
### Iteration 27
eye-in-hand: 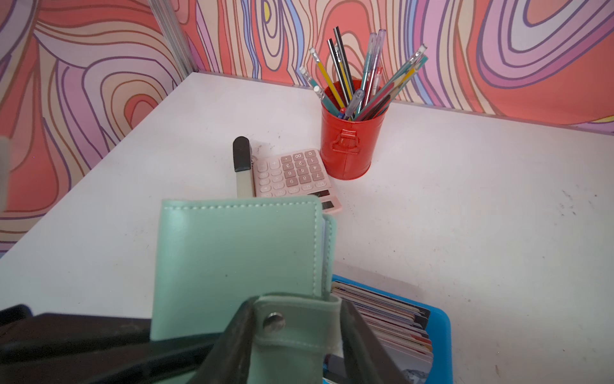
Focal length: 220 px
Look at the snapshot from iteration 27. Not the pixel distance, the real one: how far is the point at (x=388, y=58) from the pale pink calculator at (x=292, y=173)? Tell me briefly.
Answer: About 32.3 centimetres, straight-line.
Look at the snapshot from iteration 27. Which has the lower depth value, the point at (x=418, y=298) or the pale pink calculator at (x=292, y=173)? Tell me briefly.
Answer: That would be the point at (x=418, y=298).

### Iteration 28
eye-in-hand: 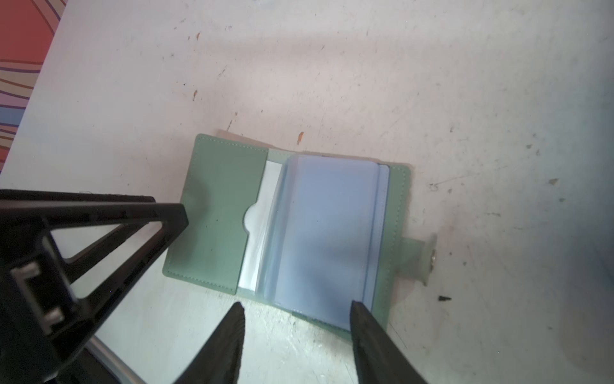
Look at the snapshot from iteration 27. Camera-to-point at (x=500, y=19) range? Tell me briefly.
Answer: It's 35.3 centimetres away.
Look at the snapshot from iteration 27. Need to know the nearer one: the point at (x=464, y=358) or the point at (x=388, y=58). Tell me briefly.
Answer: The point at (x=464, y=358).

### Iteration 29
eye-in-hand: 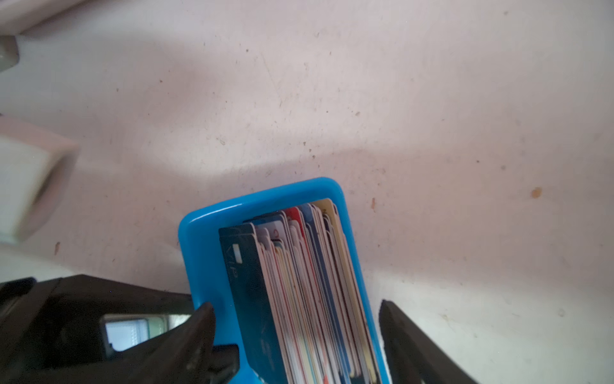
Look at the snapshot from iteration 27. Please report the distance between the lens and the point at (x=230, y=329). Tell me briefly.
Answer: It's 7.6 centimetres away.

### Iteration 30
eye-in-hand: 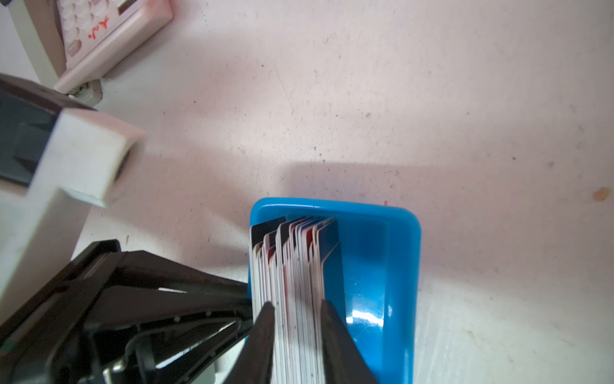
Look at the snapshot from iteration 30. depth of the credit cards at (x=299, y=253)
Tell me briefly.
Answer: The credit cards at (x=299, y=253) sit about 9.5 centimetres away.
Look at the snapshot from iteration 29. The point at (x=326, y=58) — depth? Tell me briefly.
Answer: Close to 15.7 centimetres.
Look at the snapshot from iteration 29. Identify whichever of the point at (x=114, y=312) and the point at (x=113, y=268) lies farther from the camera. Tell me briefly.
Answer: I think the point at (x=113, y=268).
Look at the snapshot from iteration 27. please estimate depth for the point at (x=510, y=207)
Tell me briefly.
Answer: About 32.0 centimetres.
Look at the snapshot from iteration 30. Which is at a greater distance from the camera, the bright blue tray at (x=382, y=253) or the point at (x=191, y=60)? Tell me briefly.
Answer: The point at (x=191, y=60) is farther.
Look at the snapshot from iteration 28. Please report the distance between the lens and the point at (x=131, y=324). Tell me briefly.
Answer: Estimated at 19.1 centimetres.
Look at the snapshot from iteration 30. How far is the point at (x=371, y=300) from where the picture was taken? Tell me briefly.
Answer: The camera is 14.5 centimetres from the point at (x=371, y=300).
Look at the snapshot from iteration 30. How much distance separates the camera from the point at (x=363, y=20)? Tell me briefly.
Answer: That's 15.3 centimetres.
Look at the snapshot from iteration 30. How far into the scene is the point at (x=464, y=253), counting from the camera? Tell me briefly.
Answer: 13.4 centimetres from the camera.
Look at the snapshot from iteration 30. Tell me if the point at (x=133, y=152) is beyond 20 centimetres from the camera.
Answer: No.
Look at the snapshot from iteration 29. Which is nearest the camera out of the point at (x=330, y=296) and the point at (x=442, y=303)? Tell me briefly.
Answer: The point at (x=330, y=296) is closer.
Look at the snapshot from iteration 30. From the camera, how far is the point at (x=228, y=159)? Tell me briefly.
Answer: Estimated at 18.3 centimetres.
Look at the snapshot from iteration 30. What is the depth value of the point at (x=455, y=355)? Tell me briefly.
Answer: About 13.5 centimetres.
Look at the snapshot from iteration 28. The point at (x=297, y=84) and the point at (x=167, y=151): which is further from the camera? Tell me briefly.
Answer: The point at (x=167, y=151) is farther.
